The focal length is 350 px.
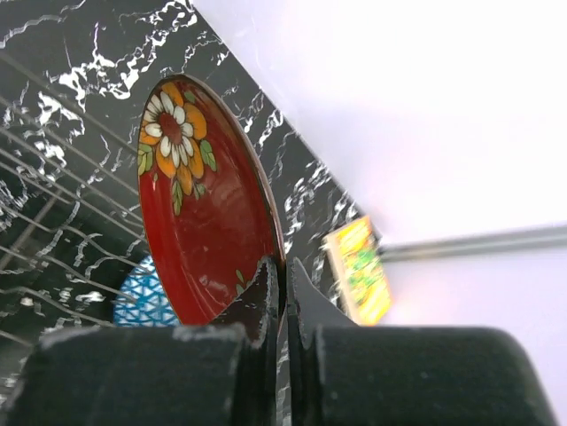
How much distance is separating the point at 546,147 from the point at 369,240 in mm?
339

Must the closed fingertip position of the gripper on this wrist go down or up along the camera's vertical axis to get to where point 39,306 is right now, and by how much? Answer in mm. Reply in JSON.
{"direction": "down", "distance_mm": 64}

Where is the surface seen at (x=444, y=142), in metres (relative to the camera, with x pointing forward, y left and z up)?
(0.552, -0.252, 0.119)

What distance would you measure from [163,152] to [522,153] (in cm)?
53.8

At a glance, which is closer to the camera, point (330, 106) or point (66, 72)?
point (66, 72)

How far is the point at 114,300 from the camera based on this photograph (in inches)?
13.00

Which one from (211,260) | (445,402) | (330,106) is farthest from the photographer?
(330,106)

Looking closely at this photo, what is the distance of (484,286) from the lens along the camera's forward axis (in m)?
0.636

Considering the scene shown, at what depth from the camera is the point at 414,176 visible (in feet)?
2.072

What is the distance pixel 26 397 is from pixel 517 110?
1.901 ft

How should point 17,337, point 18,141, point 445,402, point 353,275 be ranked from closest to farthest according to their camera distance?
point 445,402, point 17,337, point 18,141, point 353,275

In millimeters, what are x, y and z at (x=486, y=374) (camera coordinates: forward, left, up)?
(30, -18, -14)

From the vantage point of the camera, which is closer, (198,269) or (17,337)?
(198,269)

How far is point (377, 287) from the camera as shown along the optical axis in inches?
28.10

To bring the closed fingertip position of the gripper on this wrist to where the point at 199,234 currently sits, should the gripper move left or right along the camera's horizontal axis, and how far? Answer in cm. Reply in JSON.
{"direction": "left", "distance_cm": 4.6}

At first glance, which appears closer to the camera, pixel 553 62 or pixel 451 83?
pixel 553 62

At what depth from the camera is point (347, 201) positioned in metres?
0.732

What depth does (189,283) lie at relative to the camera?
20.6cm

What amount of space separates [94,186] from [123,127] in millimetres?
82

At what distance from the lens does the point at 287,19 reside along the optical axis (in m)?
0.487

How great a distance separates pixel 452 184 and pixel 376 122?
182mm

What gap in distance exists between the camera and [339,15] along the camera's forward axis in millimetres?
459

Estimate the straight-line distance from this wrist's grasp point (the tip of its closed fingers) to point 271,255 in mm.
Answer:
11

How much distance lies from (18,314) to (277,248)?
300mm

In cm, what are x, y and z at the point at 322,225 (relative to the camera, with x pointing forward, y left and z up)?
(65.3, -6.6, -1.7)

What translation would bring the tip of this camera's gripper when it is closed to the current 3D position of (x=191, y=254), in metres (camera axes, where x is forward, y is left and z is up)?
(0.051, 0.053, -0.002)

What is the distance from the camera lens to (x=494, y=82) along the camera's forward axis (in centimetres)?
45.3
